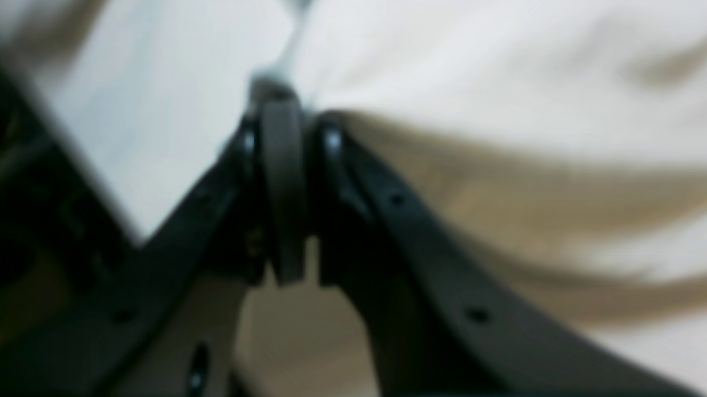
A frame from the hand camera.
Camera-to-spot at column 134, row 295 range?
6.0 centimeters.
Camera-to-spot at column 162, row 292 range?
6.1 centimeters.
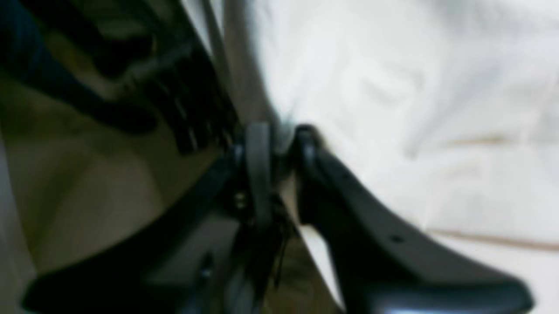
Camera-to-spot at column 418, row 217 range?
17.3 centimeters.
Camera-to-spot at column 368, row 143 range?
16.9 centimeters.
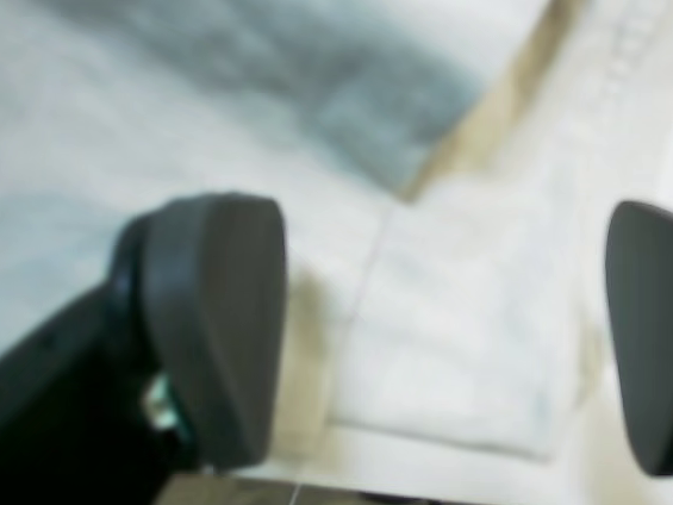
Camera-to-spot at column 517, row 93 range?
14.3 centimeters.
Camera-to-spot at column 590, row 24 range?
14.2 centimeters.
